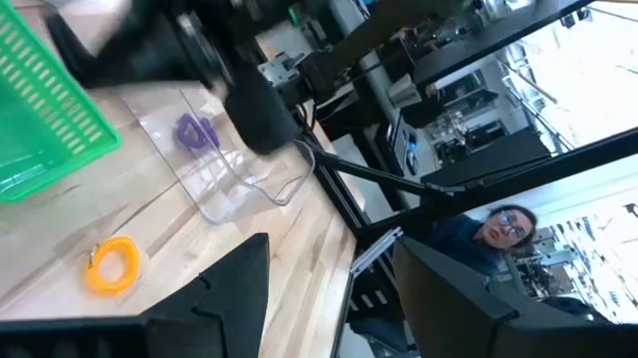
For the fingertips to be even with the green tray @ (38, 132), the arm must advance 220mm.
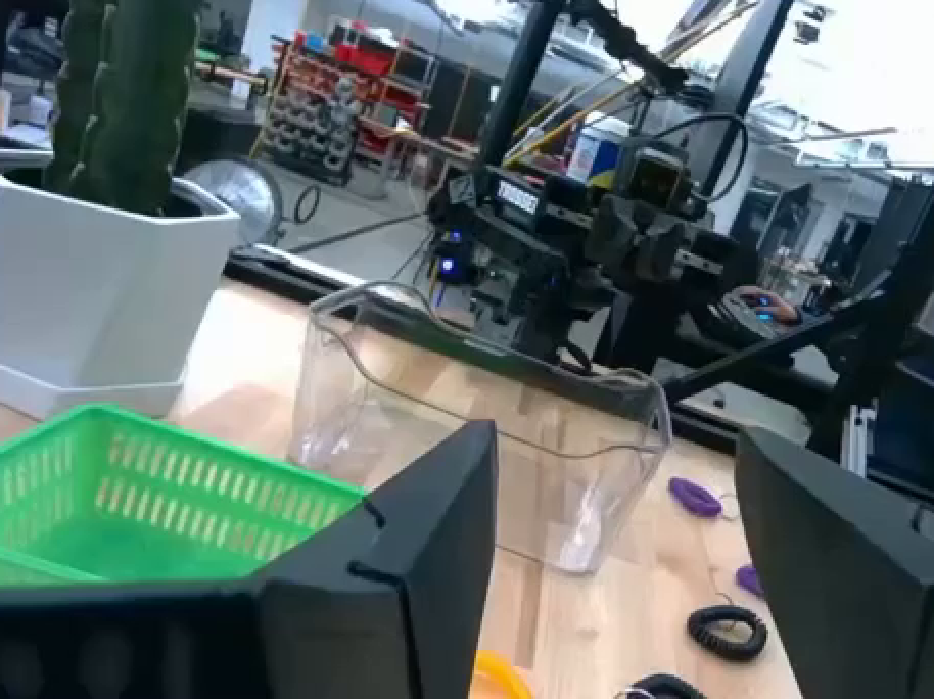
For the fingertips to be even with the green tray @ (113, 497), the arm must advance 188mm.
